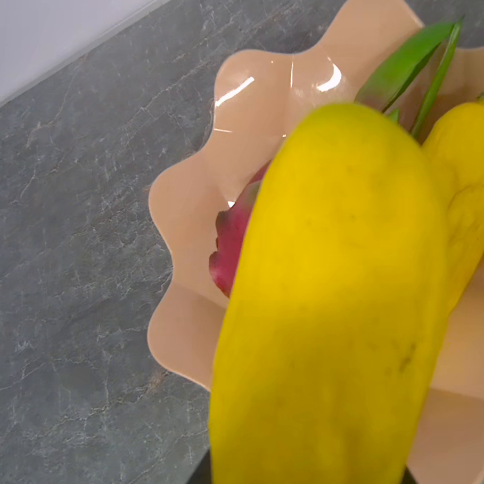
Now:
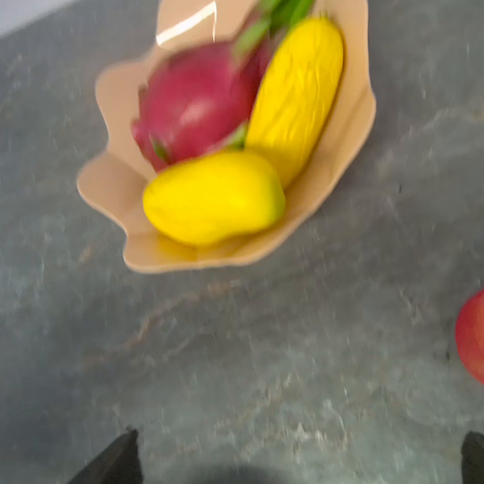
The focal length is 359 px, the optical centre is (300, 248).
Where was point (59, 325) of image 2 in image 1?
[137, 469]
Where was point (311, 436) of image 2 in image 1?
out of view
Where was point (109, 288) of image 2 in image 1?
[191, 428]
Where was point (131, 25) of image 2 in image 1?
[163, 79]
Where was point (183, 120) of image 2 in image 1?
hidden
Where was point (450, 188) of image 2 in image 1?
out of view
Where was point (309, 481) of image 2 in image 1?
out of view
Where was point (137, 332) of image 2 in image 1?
out of view
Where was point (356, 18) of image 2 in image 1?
out of view
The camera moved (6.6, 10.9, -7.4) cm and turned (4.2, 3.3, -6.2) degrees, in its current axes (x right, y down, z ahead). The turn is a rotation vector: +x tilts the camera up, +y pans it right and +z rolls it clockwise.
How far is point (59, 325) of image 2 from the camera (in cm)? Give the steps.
Match in image 1: (137, 469)
Lens distortion: small, but non-square pixels can throw off triangulation
Depth ≈ 35.4 cm
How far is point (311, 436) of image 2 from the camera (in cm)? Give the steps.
Match in image 1: out of view, so can't triangulate
Depth ≈ 24.3 cm
